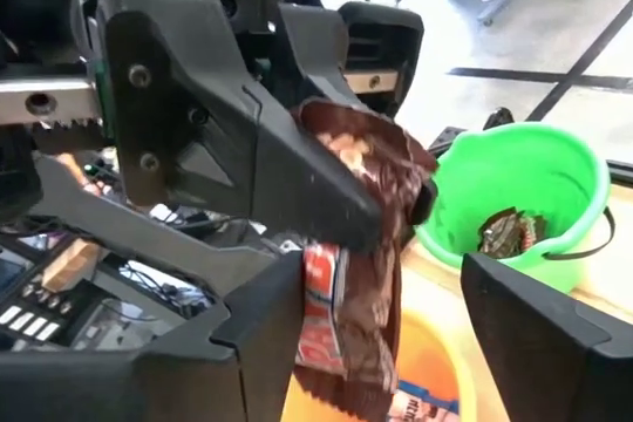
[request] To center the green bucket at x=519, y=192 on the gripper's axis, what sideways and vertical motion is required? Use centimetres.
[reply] right: 16.7 centimetres; down: 7.6 centimetres
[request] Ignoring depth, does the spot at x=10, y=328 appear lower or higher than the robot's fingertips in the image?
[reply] lower
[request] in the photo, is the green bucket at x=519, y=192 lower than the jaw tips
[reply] nope
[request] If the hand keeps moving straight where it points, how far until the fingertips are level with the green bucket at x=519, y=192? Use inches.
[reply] 12.0 inches
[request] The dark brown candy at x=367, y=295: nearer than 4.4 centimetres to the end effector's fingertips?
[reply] yep
